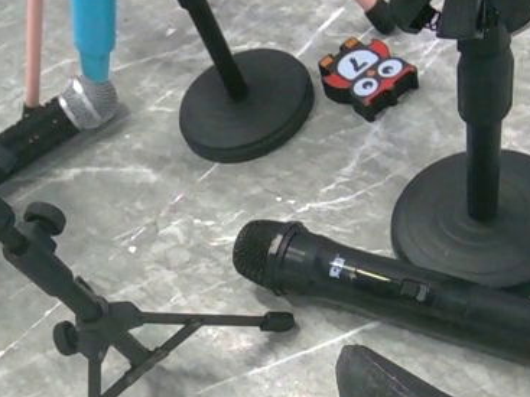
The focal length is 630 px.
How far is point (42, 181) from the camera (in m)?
0.589
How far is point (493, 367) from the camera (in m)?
0.355
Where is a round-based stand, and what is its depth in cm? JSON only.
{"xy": [236, 130], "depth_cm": 50.2}
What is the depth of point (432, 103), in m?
0.462
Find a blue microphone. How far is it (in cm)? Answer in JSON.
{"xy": [91, 0], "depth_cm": 42.7}
